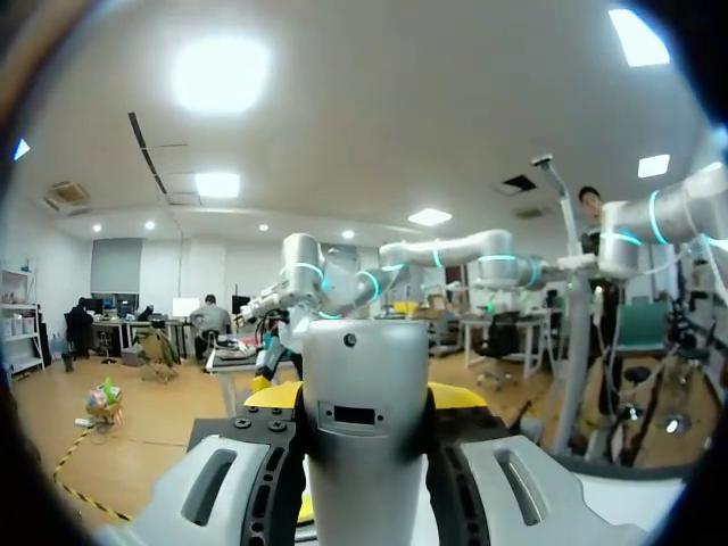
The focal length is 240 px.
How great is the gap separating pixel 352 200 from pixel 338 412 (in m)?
3.697

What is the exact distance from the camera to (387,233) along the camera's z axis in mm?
4906

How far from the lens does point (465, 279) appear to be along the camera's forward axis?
18.886 feet

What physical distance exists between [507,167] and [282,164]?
264.4 cm

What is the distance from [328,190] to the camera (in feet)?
10.379

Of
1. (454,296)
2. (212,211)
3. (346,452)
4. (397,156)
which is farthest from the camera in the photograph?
(454,296)

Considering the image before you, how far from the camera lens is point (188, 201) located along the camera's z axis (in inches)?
109.22

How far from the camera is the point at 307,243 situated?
21.27 inches

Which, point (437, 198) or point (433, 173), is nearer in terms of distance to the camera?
point (433, 173)

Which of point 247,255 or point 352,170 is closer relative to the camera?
point 352,170

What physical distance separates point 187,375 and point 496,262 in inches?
158.67

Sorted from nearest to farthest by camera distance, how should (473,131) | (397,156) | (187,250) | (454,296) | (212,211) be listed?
(473,131) → (397,156) → (212,211) → (187,250) → (454,296)

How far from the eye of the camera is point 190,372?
2870 mm

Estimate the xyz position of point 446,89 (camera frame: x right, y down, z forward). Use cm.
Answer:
(56.7, -143.2, 130.0)

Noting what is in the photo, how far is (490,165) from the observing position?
2.323 m

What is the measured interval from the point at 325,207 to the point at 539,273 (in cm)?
349.8

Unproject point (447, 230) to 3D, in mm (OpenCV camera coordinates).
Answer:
(1689, -1123, 4991)

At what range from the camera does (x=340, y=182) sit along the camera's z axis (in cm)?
294.1

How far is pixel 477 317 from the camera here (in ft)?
11.127

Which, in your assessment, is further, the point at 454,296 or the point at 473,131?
the point at 454,296

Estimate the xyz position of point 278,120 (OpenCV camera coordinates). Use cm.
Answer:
(-79.9, -140.9, 164.1)

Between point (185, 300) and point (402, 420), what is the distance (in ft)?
15.619

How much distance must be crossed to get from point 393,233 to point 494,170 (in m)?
2.746
